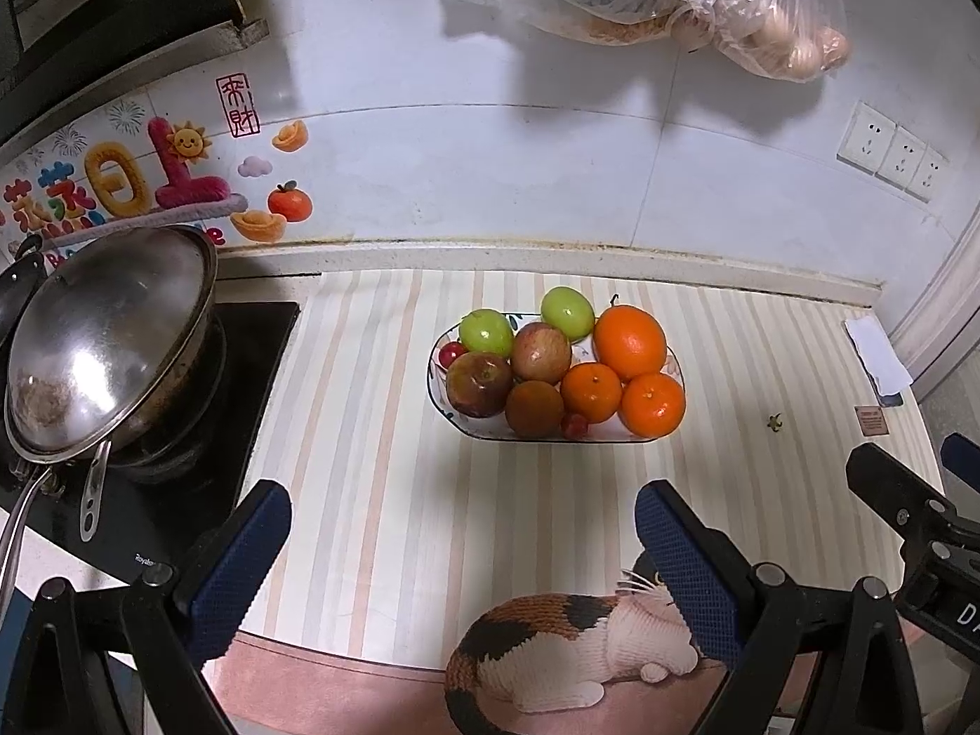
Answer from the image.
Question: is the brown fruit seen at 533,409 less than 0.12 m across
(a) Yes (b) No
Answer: (a) Yes

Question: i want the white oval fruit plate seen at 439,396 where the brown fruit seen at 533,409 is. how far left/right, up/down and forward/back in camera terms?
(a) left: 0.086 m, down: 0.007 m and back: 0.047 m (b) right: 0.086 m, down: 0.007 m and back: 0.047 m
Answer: (b) right: 0.086 m, down: 0.007 m and back: 0.047 m

